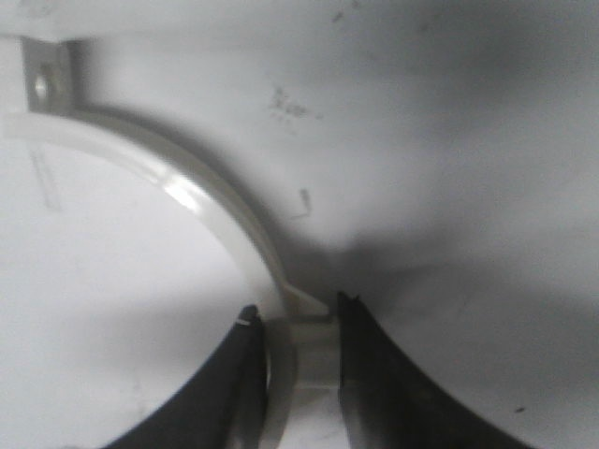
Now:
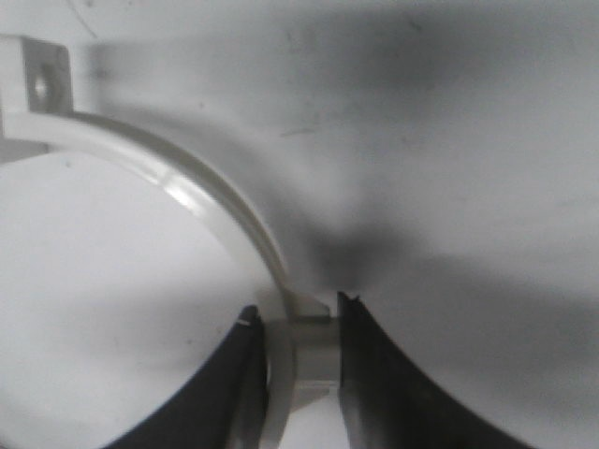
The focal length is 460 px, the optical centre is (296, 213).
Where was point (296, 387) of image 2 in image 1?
moved
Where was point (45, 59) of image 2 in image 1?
moved
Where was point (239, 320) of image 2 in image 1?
on the gripper
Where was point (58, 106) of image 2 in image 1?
moved
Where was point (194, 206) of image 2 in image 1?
moved
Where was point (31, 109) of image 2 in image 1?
moved
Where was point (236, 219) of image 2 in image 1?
moved
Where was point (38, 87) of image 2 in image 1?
moved
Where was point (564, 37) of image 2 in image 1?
out of view
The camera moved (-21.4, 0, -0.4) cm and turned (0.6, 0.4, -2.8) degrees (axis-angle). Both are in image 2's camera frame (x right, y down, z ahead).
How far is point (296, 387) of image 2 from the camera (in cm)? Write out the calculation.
Match in image 1: it moved, so can't triangulate
Estimated depth ≈ 11.4 cm
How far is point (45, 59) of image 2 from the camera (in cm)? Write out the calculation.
Match in image 1: it moved, so can't triangulate
Estimated depth ≈ 10.5 cm
